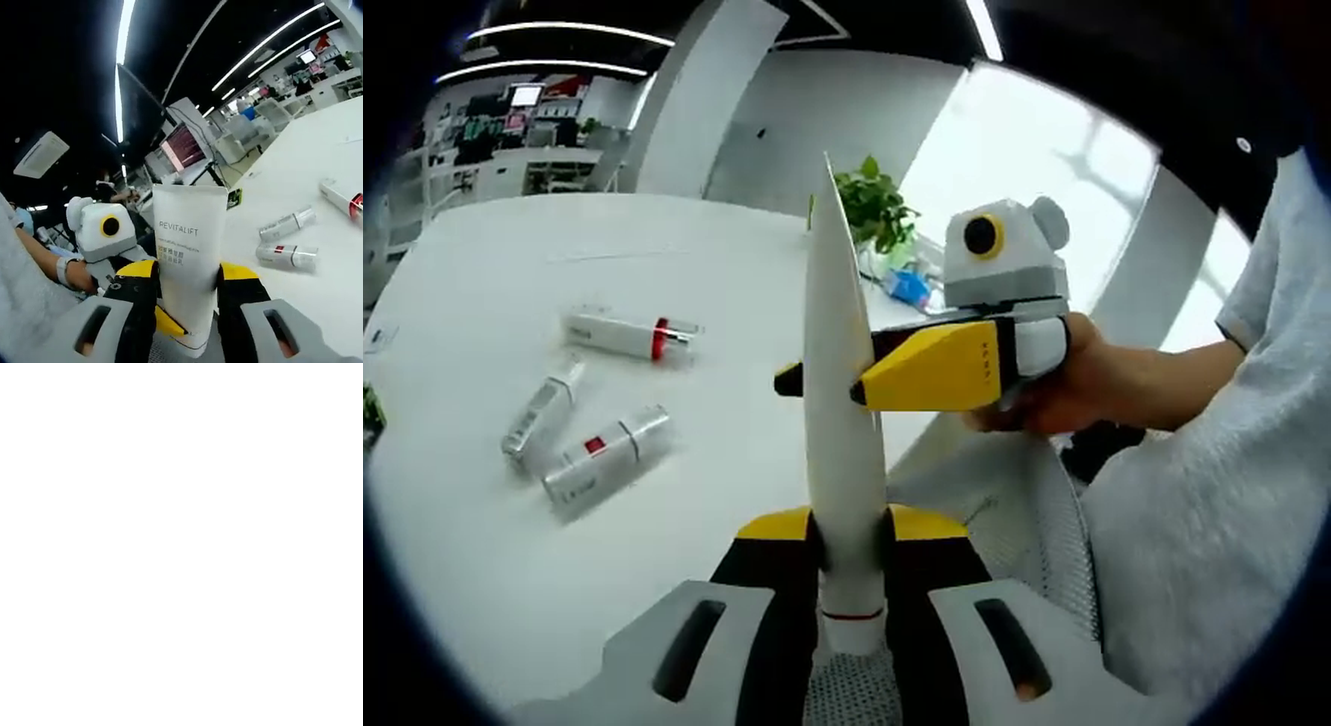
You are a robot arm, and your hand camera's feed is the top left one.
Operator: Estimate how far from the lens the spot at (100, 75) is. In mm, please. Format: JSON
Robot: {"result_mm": 1839}
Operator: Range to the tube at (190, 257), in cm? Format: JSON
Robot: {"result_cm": 9.0}
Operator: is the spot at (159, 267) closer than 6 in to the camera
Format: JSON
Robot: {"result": true}
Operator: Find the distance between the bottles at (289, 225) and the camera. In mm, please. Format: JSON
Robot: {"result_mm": 243}
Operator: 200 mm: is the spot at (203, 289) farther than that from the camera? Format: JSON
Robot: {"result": false}
